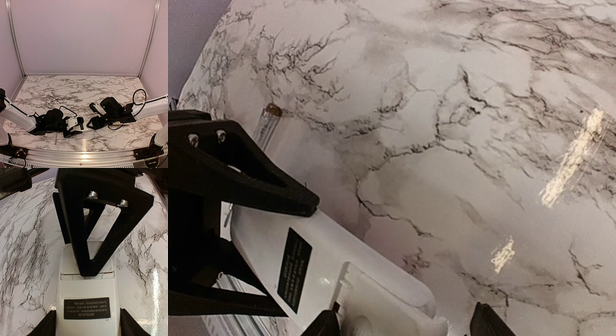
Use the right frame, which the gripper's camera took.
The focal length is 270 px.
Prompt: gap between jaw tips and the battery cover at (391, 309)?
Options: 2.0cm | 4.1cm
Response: 2.0cm

